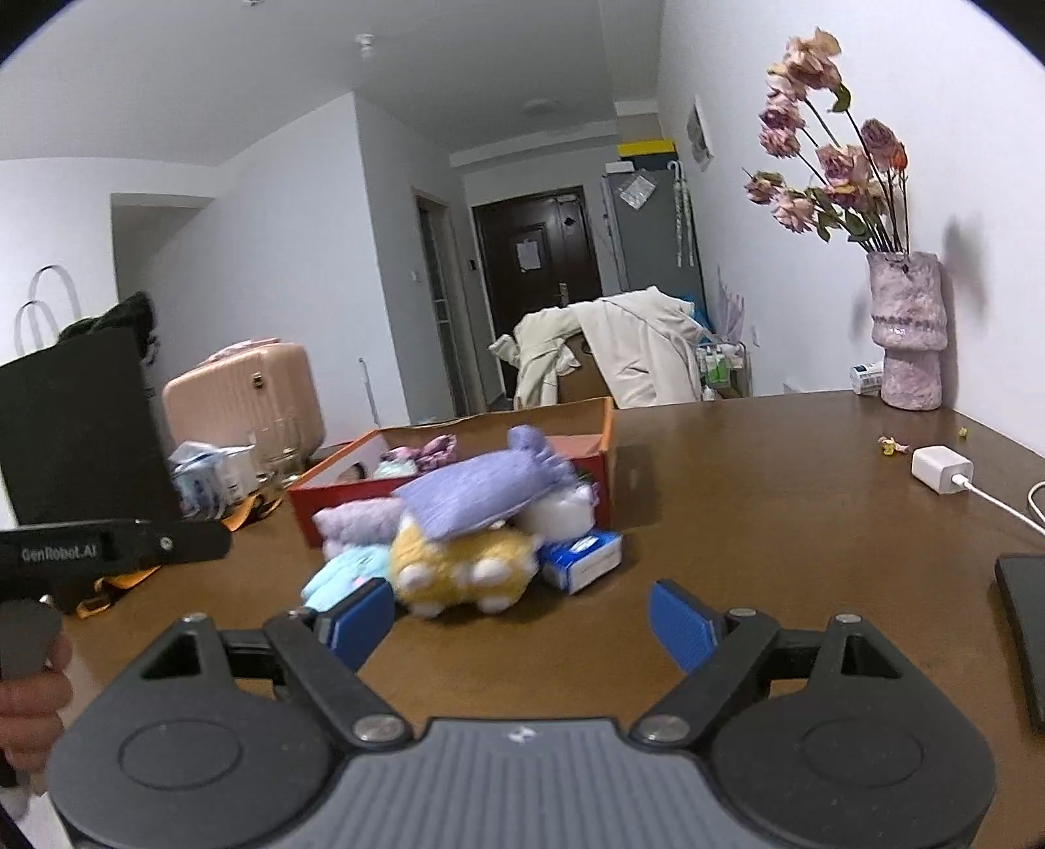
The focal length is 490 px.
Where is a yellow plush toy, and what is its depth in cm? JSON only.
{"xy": [484, 570], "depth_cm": 30.2}
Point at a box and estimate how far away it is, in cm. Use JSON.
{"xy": [575, 564], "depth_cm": 32.3}
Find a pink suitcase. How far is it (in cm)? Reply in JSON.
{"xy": [223, 402], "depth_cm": 75.9}
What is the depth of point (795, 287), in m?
1.21
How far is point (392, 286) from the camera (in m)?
2.93
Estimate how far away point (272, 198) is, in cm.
266.8
